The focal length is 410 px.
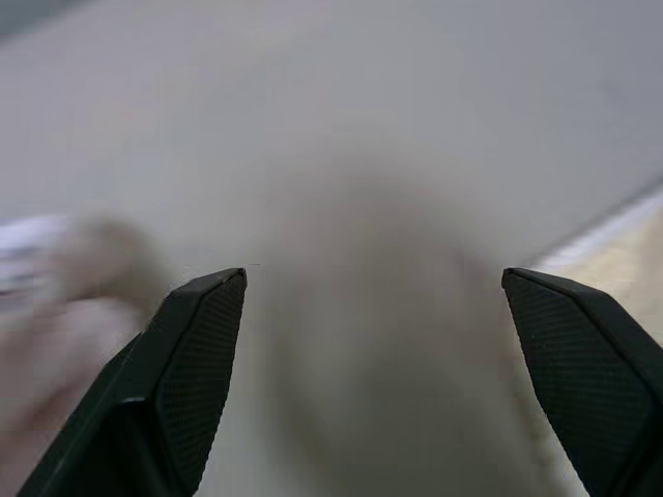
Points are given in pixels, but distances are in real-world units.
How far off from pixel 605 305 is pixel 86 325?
130 mm

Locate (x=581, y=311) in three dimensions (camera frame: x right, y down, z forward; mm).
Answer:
(44, 11, 71)

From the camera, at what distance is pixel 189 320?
0.069m

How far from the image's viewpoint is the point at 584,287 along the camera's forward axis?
0.079m

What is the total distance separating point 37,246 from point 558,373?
0.504 ft

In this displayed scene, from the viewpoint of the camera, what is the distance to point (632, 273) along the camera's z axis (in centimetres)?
13.9

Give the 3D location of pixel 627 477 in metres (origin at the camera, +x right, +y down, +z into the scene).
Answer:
(0.045, 0.035, 0.061)

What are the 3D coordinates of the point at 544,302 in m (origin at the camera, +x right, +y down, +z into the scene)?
(0.044, 0.011, 0.084)

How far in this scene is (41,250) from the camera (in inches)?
5.19

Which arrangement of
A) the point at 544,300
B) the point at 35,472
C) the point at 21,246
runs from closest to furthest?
the point at 35,472 < the point at 544,300 < the point at 21,246

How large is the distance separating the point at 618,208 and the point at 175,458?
0.169 m

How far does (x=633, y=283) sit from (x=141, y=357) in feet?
0.498

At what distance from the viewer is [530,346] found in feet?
0.293

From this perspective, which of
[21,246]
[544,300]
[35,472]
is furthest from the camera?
[21,246]

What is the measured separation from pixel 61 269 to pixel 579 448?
0.467ft

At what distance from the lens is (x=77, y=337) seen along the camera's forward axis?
0.375 feet

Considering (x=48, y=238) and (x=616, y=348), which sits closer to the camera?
(x=616, y=348)

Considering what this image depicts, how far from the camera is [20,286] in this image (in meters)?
0.113

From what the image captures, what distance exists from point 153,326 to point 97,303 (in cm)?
7.3

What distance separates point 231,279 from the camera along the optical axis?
0.306ft

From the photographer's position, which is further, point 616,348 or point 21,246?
point 21,246

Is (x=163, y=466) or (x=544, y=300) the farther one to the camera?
(x=544, y=300)

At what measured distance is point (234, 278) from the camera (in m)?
0.096
